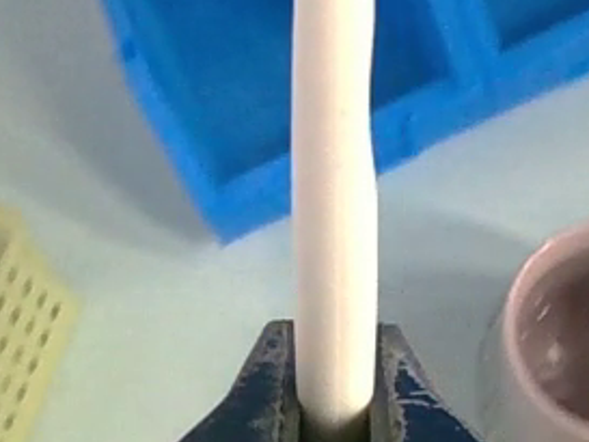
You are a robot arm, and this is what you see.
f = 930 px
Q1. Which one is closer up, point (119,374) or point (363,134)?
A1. point (363,134)

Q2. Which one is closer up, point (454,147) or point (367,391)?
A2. point (367,391)

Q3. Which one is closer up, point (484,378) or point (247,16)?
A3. point (484,378)

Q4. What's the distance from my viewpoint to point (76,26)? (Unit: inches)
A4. 24.4

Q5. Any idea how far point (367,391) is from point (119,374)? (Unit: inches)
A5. 15.9

